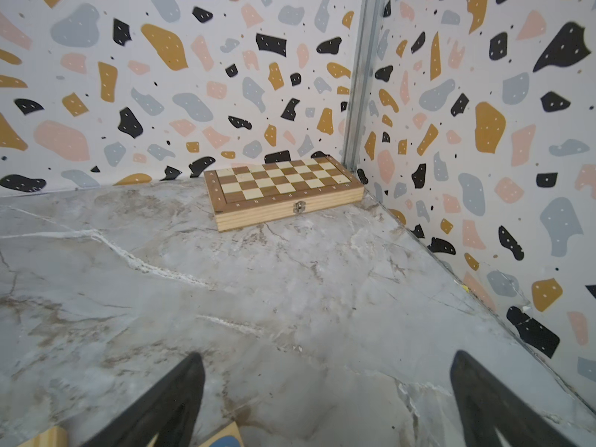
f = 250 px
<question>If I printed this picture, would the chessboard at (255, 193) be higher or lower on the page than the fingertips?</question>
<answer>Higher.</answer>
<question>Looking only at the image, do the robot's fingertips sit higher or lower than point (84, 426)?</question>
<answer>Higher.</answer>
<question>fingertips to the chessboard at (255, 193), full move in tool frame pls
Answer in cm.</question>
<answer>Left 11.1 centimetres / down 4.3 centimetres / forward 28.7 centimetres.</answer>
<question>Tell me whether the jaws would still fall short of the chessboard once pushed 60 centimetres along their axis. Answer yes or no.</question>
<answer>No.</answer>
